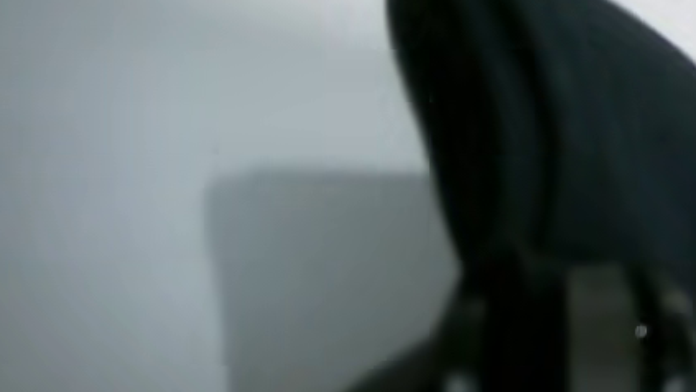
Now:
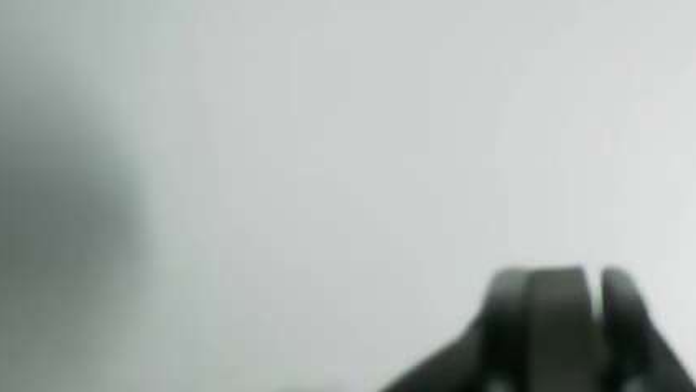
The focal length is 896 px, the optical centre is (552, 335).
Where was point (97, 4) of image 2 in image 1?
out of view
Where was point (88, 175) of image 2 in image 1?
out of view
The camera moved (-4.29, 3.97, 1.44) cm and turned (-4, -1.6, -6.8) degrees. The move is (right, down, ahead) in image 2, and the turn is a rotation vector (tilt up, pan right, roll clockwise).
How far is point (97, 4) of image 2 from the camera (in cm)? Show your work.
Match in image 1: out of view, so can't triangulate
Depth by eye ≈ 18.4 cm
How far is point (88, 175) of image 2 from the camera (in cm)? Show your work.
Match in image 1: out of view, so can't triangulate
Depth by eye ≈ 18.3 cm
